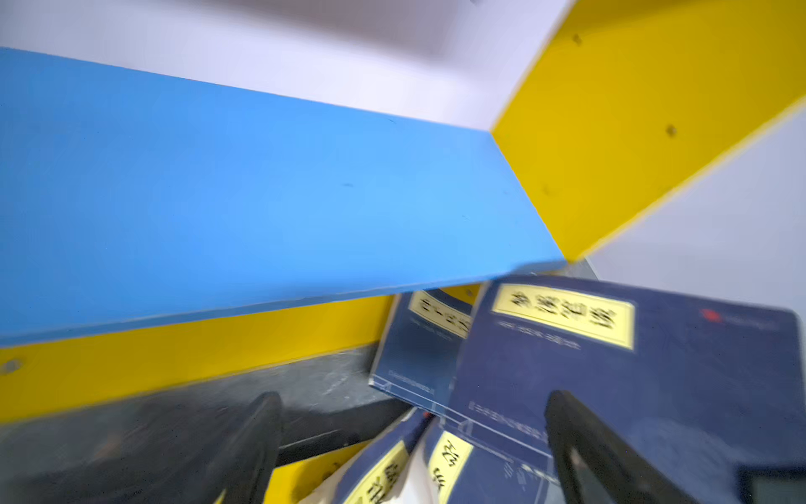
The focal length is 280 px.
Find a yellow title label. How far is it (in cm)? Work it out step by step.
Position in the image: (597, 317)
Edge pixels: (562, 328), (573, 291)
Size in the image = sqrt((573 - 562)^2 + (328 - 291)^2) = 39 px
Actual size ≈ 2.7 cm
Depth = focal length * actual size / size in the image = 280 * 2.7 / 39 = 19.4 cm
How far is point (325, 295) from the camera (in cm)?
19.0
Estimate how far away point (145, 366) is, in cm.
24.1
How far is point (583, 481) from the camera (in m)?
0.071
